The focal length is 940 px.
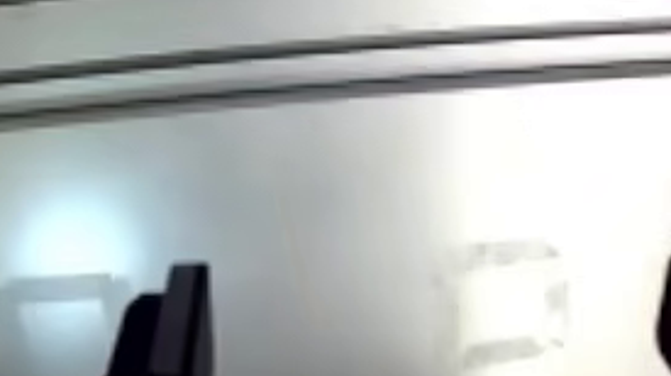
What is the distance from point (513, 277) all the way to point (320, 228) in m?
0.138

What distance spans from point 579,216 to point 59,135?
0.342m

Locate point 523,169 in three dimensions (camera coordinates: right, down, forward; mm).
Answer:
(121, -12, 599)

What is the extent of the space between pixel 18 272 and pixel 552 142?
0.358m

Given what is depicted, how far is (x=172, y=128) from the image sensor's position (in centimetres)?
56.1

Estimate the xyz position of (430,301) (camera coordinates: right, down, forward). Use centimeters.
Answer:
(6.5, 7.7, 63.0)

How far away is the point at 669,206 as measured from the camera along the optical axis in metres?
0.620

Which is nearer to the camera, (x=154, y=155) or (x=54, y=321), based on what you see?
(x=154, y=155)

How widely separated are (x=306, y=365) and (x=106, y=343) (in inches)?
5.44

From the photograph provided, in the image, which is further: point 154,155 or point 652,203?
point 652,203

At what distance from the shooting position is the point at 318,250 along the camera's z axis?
1.990 feet

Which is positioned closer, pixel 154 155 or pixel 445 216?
pixel 154 155

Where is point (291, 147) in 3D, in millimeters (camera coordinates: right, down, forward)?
(-27, -25, 576)

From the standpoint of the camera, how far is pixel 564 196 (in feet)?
2.000

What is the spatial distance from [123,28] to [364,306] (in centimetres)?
24.2

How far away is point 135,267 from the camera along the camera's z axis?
1.947ft

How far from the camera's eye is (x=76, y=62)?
0.549 m

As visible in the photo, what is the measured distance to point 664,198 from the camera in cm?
61.8

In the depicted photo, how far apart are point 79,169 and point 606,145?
0.338 metres

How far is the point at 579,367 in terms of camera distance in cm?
66.7

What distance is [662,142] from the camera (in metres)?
0.601
